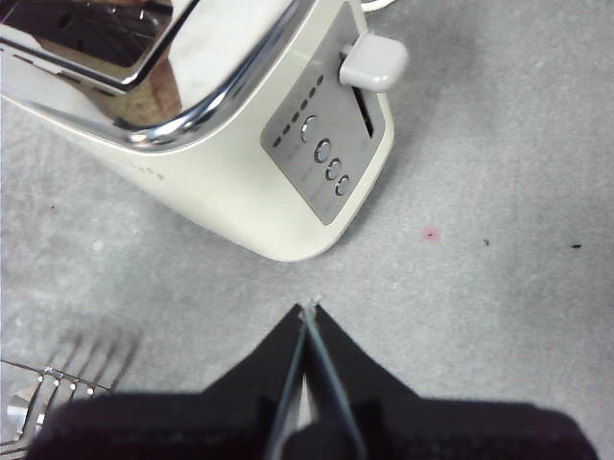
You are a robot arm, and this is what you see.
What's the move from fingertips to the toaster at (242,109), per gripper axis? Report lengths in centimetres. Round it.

It's 3 centimeters left, 5 centimeters up and 7 centimeters forward.

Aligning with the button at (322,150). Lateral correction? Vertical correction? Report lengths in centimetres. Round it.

Needs 1 centimeter right and 3 centimeters up to point at the button at (322,150).

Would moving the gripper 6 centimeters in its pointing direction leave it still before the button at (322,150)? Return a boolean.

true

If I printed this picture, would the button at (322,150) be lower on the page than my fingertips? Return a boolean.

False.

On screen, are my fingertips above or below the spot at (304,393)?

The fingertips appear above the spot at (304,393) in the photo.

